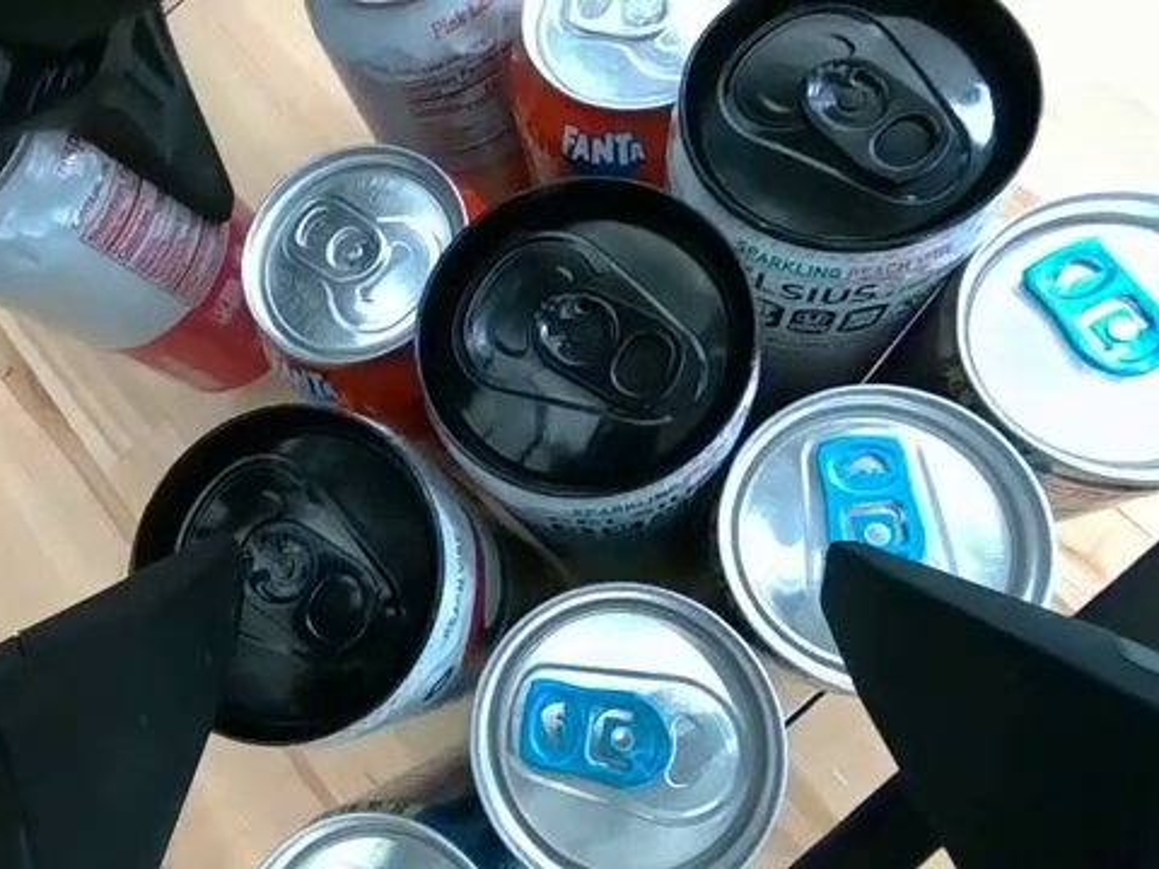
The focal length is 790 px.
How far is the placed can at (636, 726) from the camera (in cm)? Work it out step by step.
True size ≈ 5.2 cm
Endpoints: (472, 726), (783, 726)
Size in pixels = 783 - 472 = 311 px
Depth = focal length · true size / size in pixels = 790 · 5.2 / 311 = 13.2 cm
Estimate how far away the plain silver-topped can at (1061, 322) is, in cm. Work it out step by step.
True size ≈ 5.6 cm
Endpoints: (1061, 201), (1061, 515)
Size in pixels = 515 - 201 = 314 px
Depth = focal length · true size / size in pixels = 790 · 5.6 / 314 = 14.1 cm
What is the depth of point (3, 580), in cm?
36.8
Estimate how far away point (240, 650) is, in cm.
12.6
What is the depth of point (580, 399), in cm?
12.5
